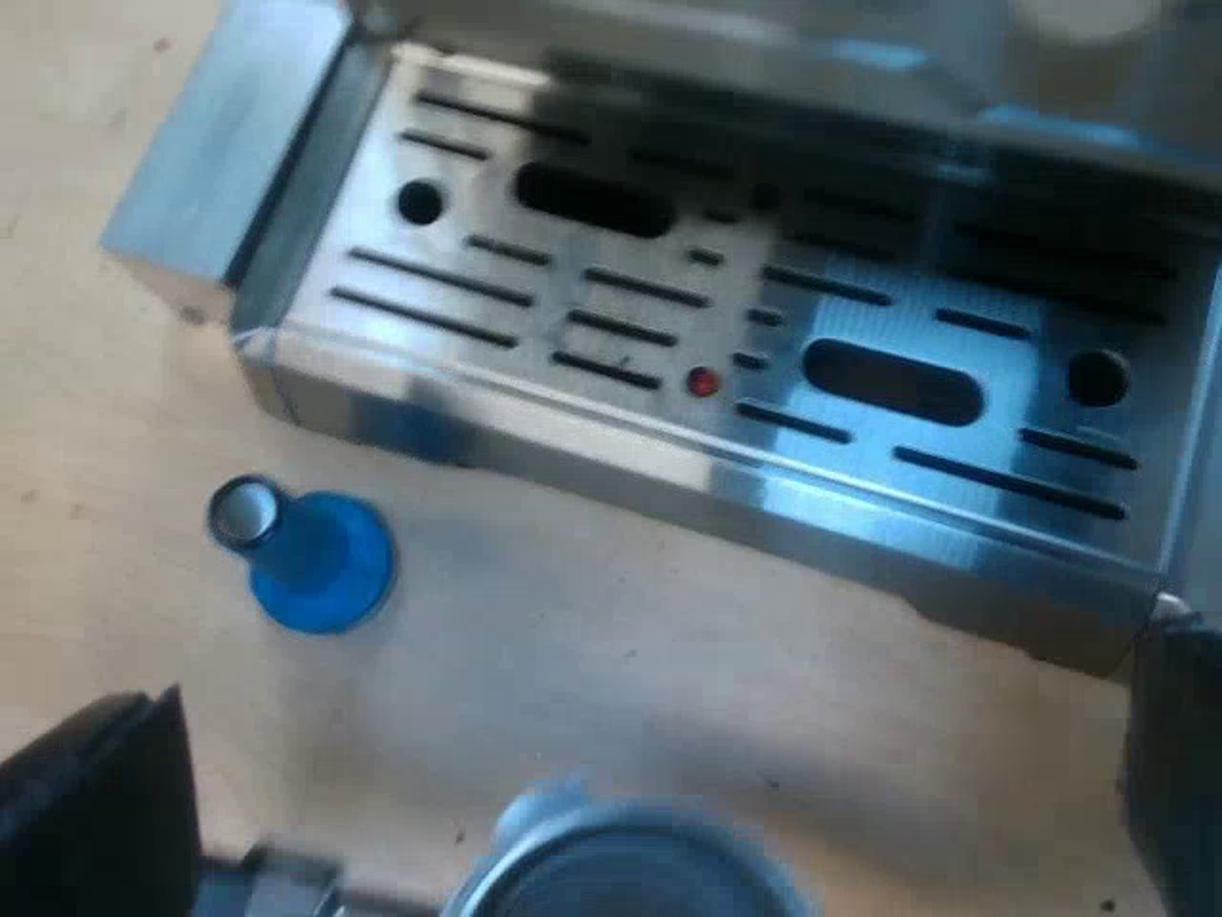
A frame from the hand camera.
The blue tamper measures 0.046 m across.
